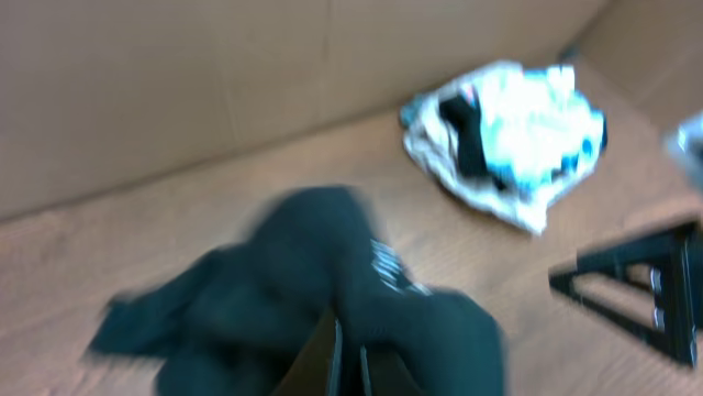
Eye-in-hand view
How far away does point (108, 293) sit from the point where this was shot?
48.5 cm
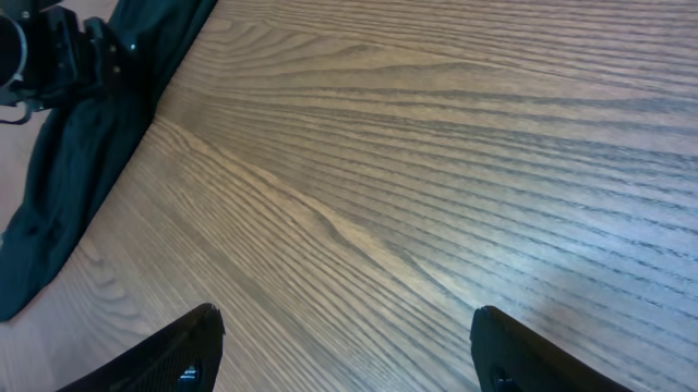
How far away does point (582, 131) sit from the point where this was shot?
17.4 cm
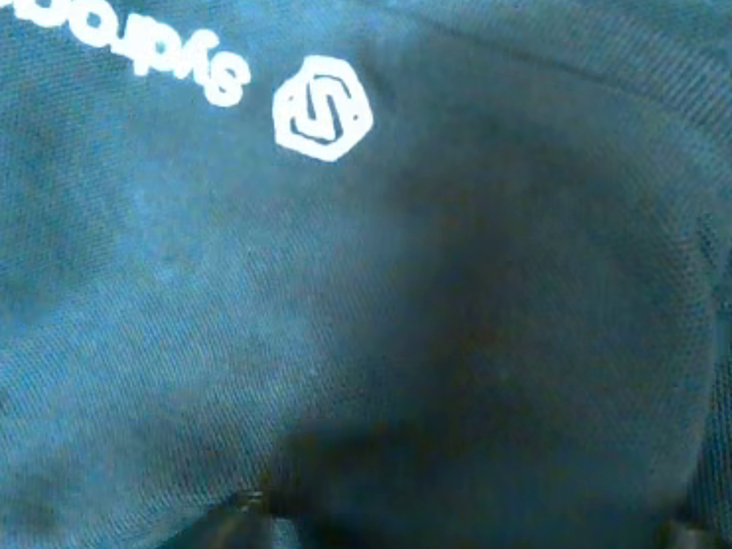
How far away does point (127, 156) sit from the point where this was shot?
12.4 cm
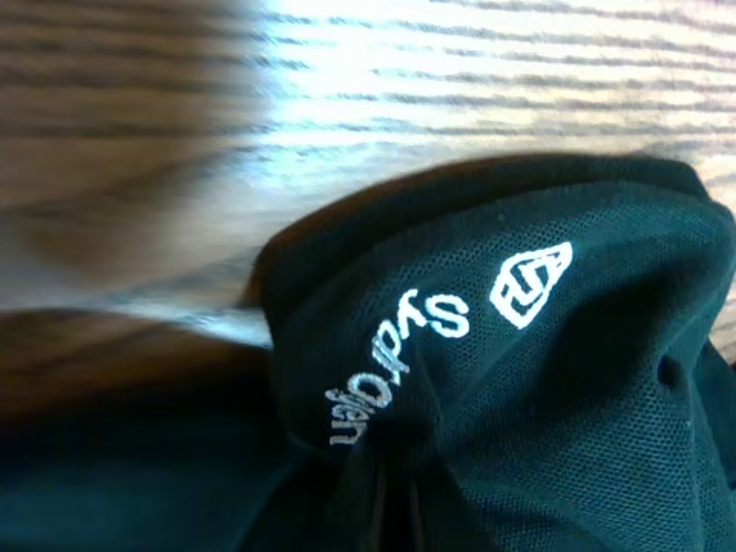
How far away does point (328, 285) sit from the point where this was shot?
8.9 cm
